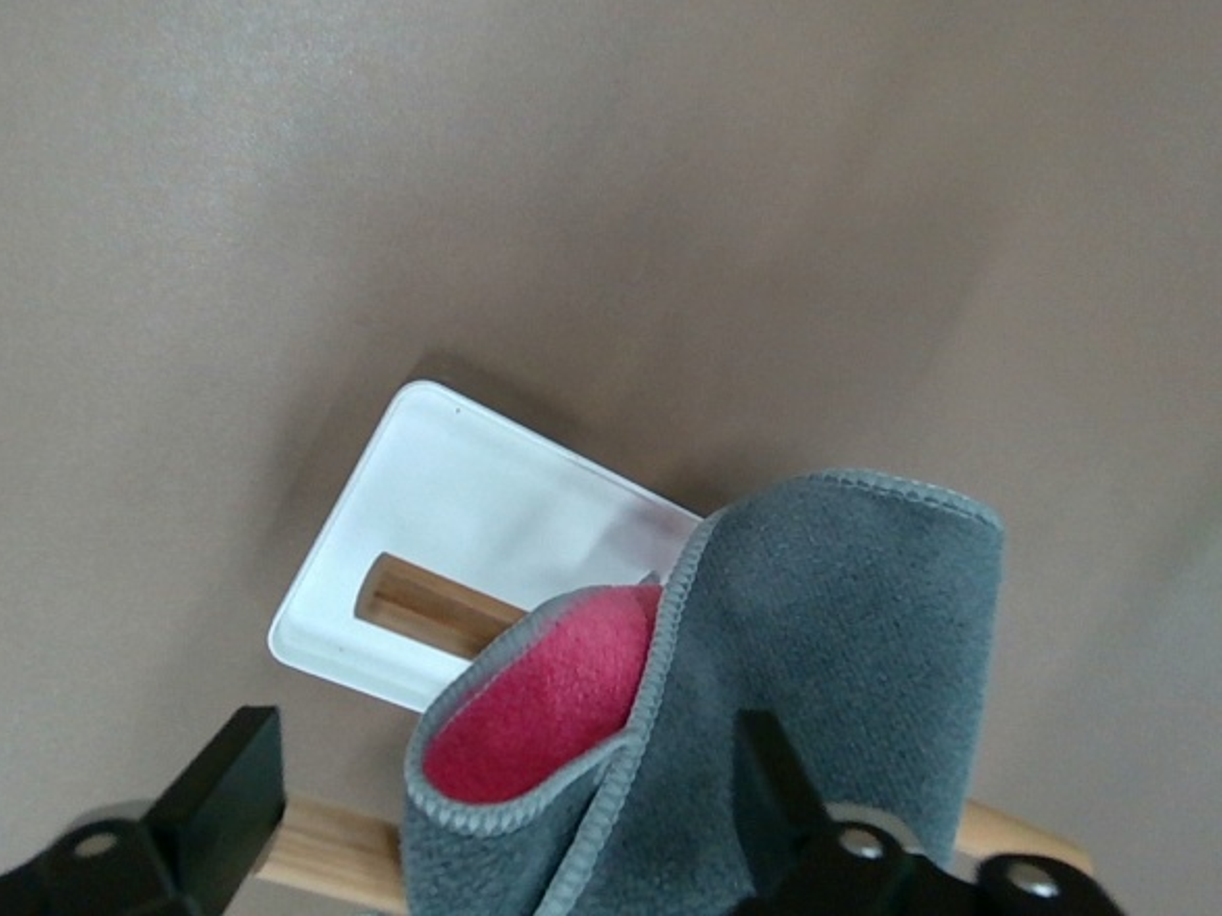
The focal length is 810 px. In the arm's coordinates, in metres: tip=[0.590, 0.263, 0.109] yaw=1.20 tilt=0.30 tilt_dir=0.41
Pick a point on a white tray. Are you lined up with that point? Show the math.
White tray: pixel (456, 490)
Going straight down, the gripper lands at: (511, 730)
Offset right in the picture ≈ 0.000 m
Offset up in the picture ≈ 0.009 m
Picture right, in the arm's axes = (cos(yaw), sin(yaw)) = (cos(1.20), sin(1.20)) = (0.362, 0.932)
Picture up, in the arm's axes = (-sin(yaw), cos(yaw)) = (-0.932, 0.362)
Move = offset right × picture right + offset up × picture up = 0.000 × (0.362, 0.932) + 0.009 × (-0.932, 0.362) = (-0.008, 0.003) m
Target = tip + move = (0.590, 0.263) + (-0.008, 0.003) = (0.582, 0.266) m
Distance to move = √((-0.008)² + 0.003²) = 0.009 m
Lined up (within 0.02 m)? 0.009 < 0.02, so yes
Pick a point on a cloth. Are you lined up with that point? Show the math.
Cloth: pixel (831, 602)
Going straight down, the gripper lands at: (511, 730)
Offset right in the picture ≈ 0.071 m
Offset up in the picture ≈ 0.018 m
Picture right, in the arm's axes = (cos(yaw), sin(yaw)) = (cos(1.20), sin(1.20)) = (0.362, 0.932)
Picture up, in the arm's axes = (-sin(yaw), cos(yaw)) = (-0.932, 0.362)
Move = offset right × picture right + offset up × picture up = 0.071 × (0.362, 0.932) + 0.018 × (-0.932, 0.362) = (0.009, 0.073) m
Target = tip + move = (0.590, 0.263) + (0.009, 0.073) = (0.599, 0.336) m
Distance to move = √(0.009² + 0.073²) = 0.074 m
Lined up (within 0.02 m)? 0.074 ≥ 0.02, so no
